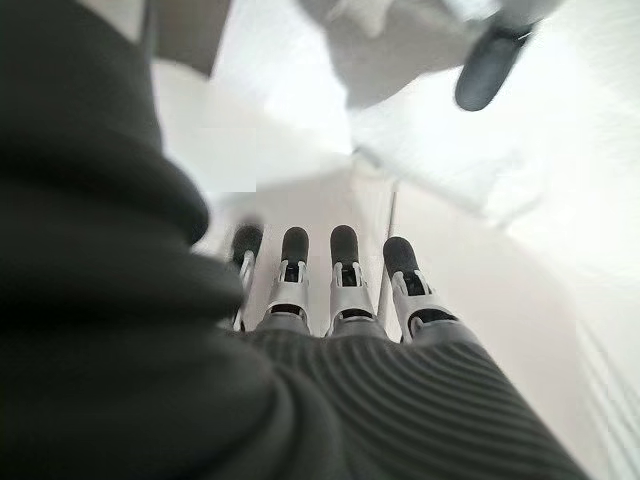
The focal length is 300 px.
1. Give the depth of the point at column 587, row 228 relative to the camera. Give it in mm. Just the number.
475
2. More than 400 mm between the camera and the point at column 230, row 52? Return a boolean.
True
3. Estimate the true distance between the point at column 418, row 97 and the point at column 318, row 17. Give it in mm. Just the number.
207
